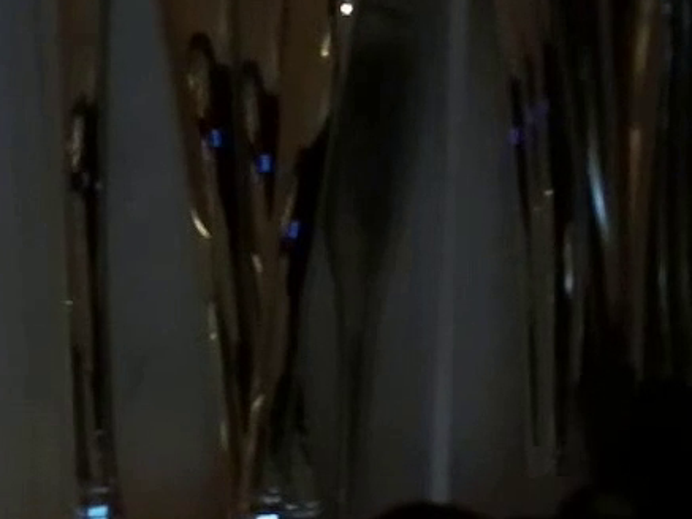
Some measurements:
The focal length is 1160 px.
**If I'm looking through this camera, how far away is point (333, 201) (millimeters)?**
187 mm

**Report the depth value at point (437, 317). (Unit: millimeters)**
188 mm

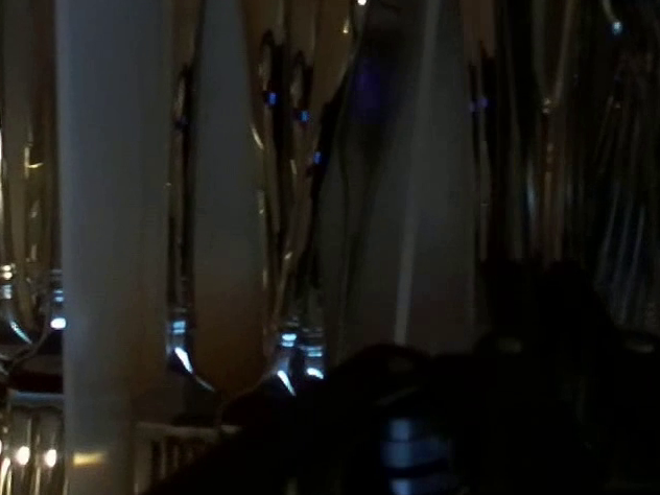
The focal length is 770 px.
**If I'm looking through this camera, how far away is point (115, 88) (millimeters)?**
164 mm

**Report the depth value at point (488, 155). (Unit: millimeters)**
173 mm

